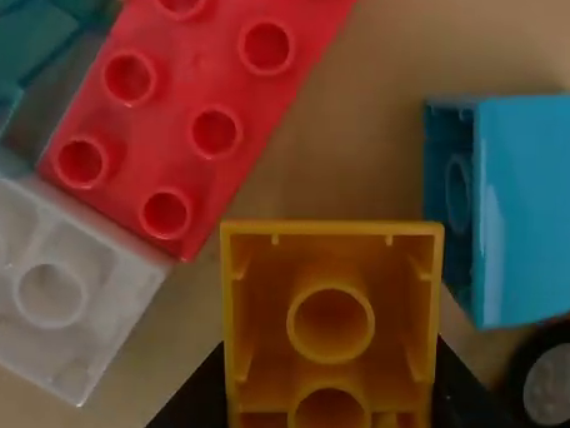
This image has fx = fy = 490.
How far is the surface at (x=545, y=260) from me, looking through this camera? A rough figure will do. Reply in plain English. Estimated at 71 mm.
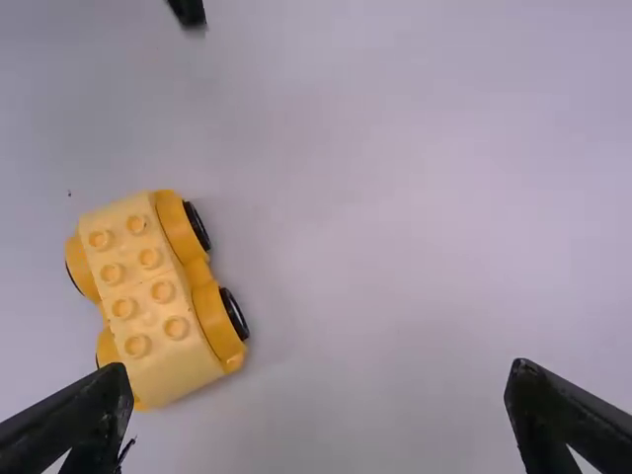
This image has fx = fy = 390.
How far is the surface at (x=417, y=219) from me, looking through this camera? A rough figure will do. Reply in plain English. Estimated at 213 mm.
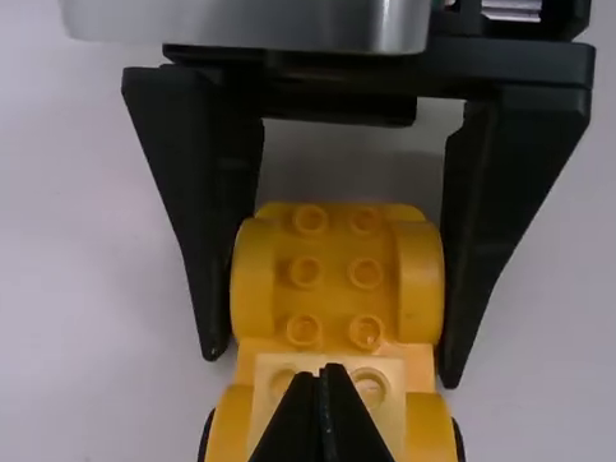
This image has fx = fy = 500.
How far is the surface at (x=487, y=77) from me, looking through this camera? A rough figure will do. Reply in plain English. Estimated at 100 mm.
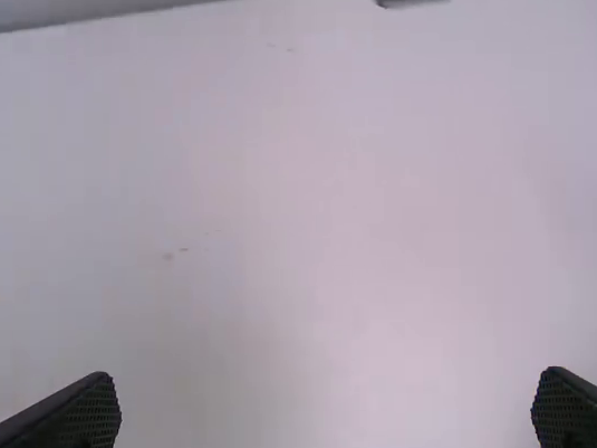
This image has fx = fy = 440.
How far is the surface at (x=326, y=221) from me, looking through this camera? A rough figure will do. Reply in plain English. Estimated at 291 mm.
